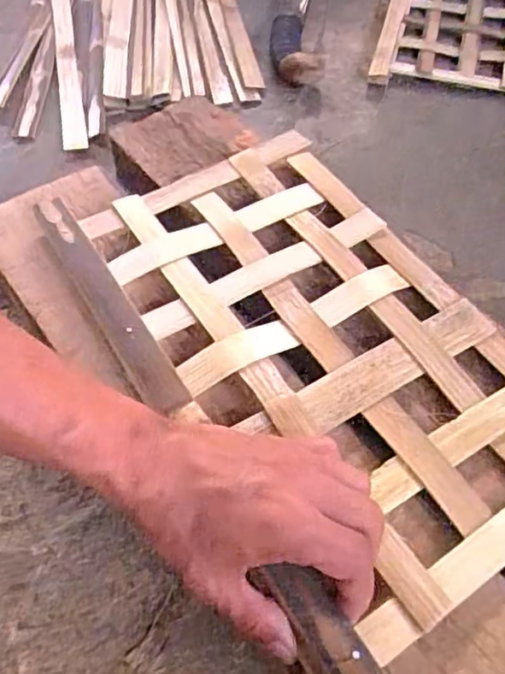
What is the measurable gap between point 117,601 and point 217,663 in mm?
68

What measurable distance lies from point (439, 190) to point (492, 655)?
383 mm

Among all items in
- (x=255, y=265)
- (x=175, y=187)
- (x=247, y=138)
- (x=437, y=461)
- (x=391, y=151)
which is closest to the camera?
(x=437, y=461)

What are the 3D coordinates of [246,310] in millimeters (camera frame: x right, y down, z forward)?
(-4, -18, 398)

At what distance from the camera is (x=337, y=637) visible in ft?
0.928

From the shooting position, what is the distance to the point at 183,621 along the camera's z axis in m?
0.352

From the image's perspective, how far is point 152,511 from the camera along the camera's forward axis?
0.277 metres

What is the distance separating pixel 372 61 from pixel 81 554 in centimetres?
56.2

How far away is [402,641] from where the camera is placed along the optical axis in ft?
0.939

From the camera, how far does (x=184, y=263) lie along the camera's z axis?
1.373ft

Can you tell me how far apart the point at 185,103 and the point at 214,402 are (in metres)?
0.323

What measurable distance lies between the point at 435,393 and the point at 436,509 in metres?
0.072

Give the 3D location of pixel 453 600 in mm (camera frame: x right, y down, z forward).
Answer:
(100, 130, 298)

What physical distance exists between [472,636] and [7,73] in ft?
2.397

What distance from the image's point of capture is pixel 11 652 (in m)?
0.346

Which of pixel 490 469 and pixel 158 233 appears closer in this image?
pixel 490 469

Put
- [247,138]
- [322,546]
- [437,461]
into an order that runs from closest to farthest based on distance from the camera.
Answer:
[322,546] < [437,461] < [247,138]

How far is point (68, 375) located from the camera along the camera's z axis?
28.0cm

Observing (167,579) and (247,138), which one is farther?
(247,138)

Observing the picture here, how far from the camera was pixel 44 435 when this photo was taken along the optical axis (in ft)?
0.857

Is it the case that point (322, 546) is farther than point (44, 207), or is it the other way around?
point (44, 207)

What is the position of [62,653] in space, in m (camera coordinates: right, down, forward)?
(-0.107, 0.177, 0.345)

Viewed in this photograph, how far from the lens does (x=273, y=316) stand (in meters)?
0.392
